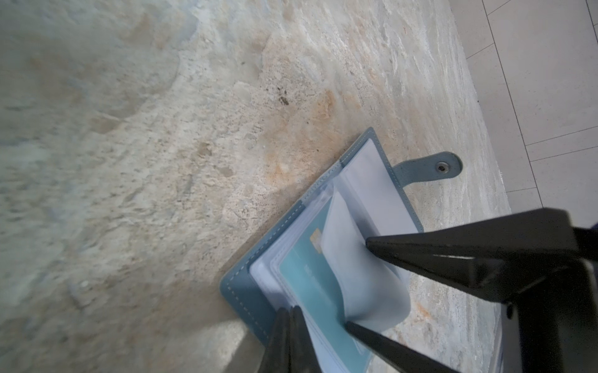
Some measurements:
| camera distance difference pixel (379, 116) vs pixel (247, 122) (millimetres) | 87 |
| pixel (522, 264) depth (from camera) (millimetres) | 88 |
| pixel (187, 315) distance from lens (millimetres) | 81 |
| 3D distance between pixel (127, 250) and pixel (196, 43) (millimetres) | 94 |
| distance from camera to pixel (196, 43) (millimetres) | 102 |
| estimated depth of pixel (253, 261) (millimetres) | 98 |
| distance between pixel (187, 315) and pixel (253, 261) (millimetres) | 32 |
